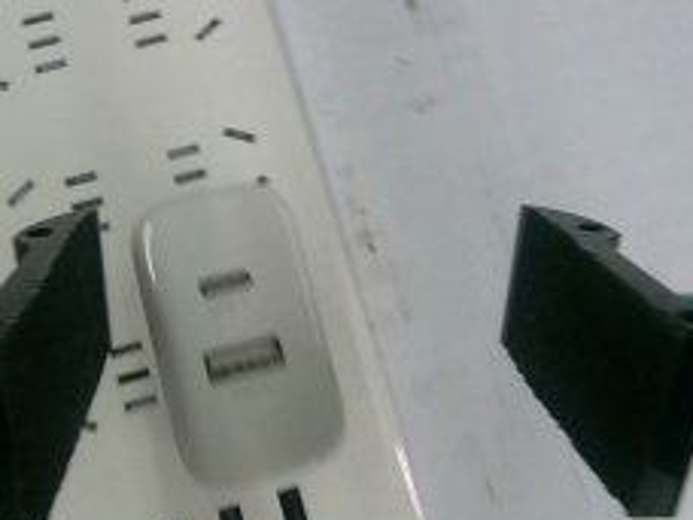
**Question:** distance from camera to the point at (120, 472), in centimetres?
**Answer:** 14.2 cm.

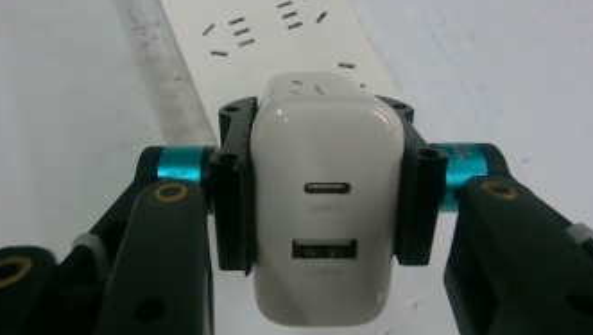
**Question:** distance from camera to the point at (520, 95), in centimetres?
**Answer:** 22.6 cm.

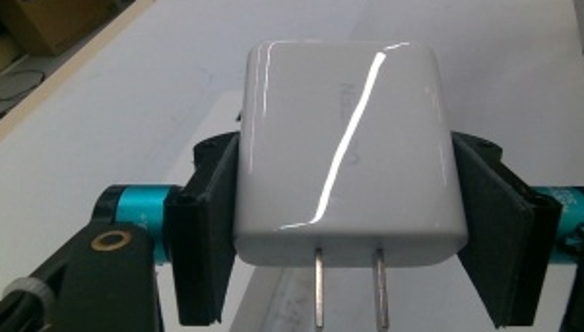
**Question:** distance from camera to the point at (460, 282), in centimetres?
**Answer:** 20.5 cm.

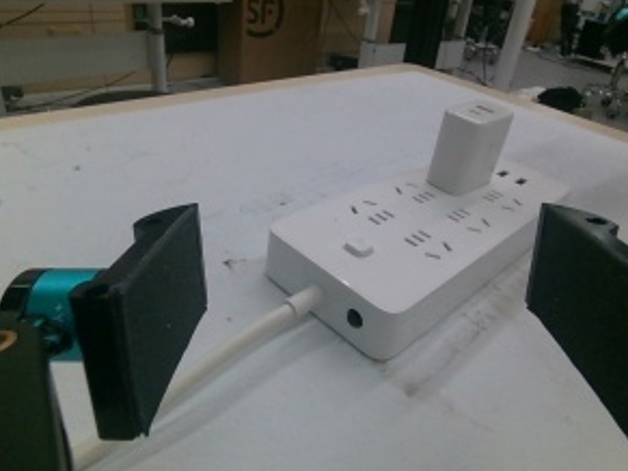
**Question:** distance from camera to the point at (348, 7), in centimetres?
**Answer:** 270.5 cm.

